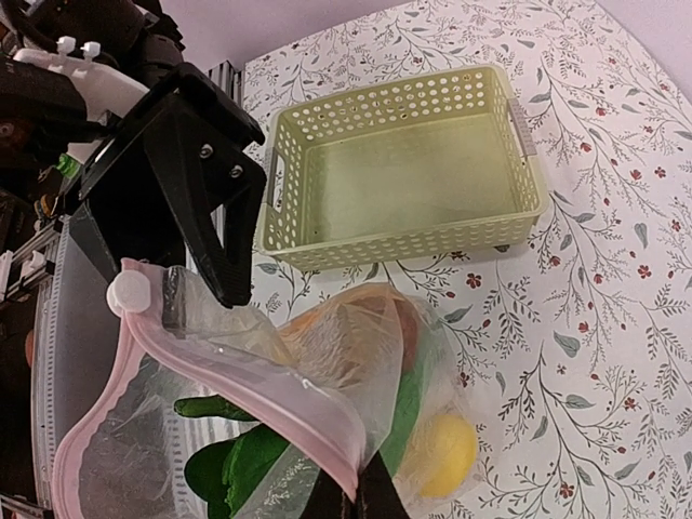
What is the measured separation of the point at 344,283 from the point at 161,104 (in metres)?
0.314

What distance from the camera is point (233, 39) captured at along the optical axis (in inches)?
26.23

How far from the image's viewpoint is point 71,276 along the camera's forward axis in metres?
0.619

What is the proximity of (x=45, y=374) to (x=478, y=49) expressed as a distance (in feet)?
3.296

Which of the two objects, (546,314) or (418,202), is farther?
(418,202)

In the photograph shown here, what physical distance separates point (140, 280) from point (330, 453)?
78 mm

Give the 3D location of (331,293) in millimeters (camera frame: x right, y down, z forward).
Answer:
(-19, 42, 424)

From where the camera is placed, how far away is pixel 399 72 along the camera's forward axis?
1.722ft

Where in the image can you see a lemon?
[443,454]

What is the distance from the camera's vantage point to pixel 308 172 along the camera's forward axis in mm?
494

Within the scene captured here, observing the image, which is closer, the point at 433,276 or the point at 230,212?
the point at 230,212

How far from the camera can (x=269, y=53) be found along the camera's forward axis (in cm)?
66.5

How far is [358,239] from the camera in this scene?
345 millimetres

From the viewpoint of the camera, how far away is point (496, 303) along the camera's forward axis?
35.9 cm

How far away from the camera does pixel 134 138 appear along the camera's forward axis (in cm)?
13.2

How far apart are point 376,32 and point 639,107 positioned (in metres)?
0.458

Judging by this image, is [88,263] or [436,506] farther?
[88,263]

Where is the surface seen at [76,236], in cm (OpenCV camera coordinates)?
(-12.5, -1.0, 13.8)
